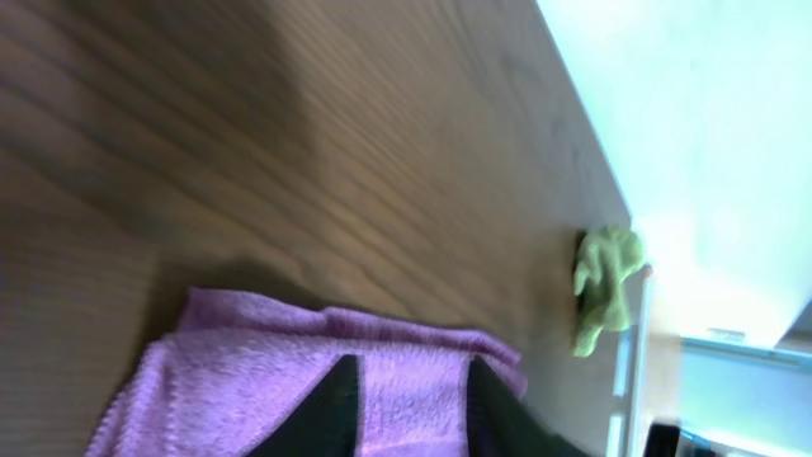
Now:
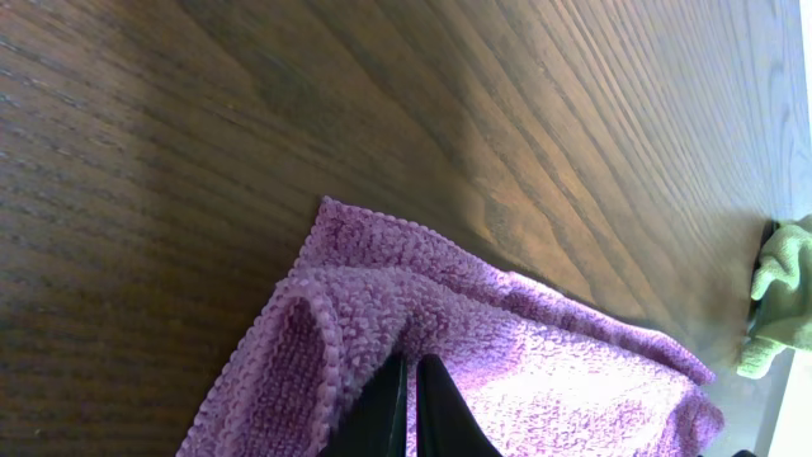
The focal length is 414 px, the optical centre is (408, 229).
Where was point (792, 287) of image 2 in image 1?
[597, 282]
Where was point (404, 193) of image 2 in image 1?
[232, 268]
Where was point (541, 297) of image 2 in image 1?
[355, 321]
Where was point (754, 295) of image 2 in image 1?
[575, 291]
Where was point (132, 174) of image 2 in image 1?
[35, 289]
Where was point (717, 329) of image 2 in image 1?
[548, 322]
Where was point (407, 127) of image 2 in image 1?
[229, 226]
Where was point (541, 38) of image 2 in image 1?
[330, 149]
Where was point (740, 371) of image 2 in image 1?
[575, 353]
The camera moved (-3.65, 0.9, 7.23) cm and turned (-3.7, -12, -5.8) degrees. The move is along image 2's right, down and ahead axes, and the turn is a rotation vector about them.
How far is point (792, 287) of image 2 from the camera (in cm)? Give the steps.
Match in image 1: (597, 282)
Lens distortion: small
With the camera's turn undone = (597, 282) rotated by (3.7, 12, 5.8) degrees = (706, 286)
Parallax in x = 706 − 792 = -86 px
Pixels from centre = 706 − 408 = 298 px
Depth = (focal length × move right − pixels from centre × move ahead) ÷ parallax = (414 × (-3.65) − 298 × 7.23) ÷ (-86) = (-1511.1 − 2154.54) ÷ (-86) = -3665.64 ÷ (-86) = 42.6 cm
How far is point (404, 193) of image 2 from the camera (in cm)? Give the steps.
Match in image 1: (232, 268)
Lens distortion: small
With the camera's turn undone = (232, 268) rotated by (3.7, 12, 5.8) degrees = (326, 227)
Parallax in x = 326 − 404 = -78 px
Pixels from centre = 326 − 408 = -82 px
Depth = (focal length × move right − pixels from centre × move ahead) ÷ parallax = (414 × (-3.65) − (-82) × 7.23) ÷ (-78) = (-1511.1 − (-592.86)) ÷ (-78) = -918.24 ÷ (-78) = 11.8 cm
